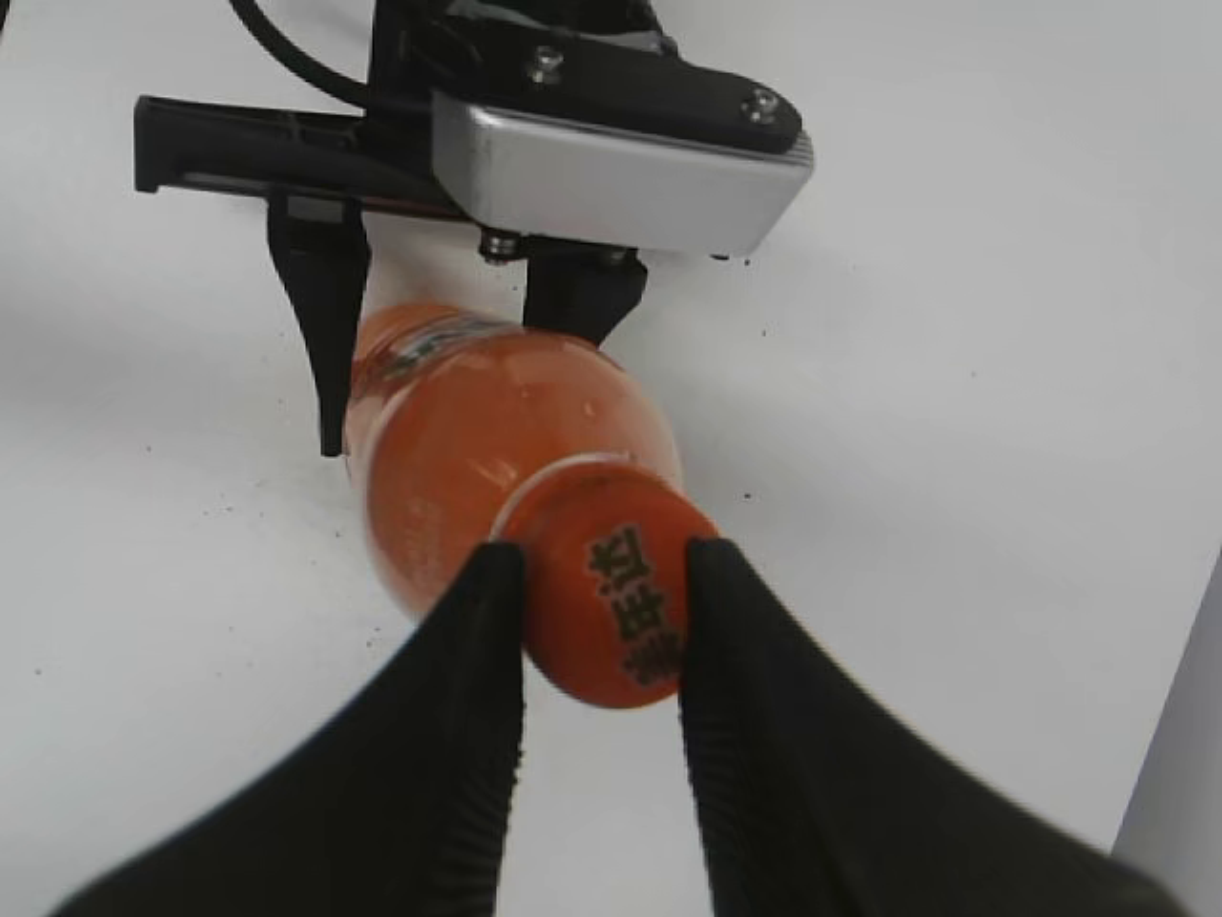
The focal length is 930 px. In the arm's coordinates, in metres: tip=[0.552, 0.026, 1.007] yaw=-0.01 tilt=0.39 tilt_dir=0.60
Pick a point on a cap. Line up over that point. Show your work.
Cap: at (611, 612)
Where the gripper would land: (605, 620)
Offset right in the image ≈ -0.001 m
Offset up in the image ≈ 0.003 m
Image right, in the arm's axes = (cos(yaw), sin(yaw)) = (cos(-0.01), sin(-0.01)) = (1.000, -0.010)
Image up, in the arm's axes = (-sin(yaw), cos(yaw)) = (0.010, 1.000)
Move = offset right × image right + offset up × image up = -0.001 × (1.000, -0.010) + 0.003 × (0.010, 1.000) = (-0.001, 0.003) m
New position = tip + move = (0.552, 0.026) + (-0.001, 0.003) = (0.551, 0.029) m
Length of the move = √((-0.001)² + 0.003²) = 0.003 m
Lined up to begin with (within 0.02 m)? 0.003 < 0.02, so yes
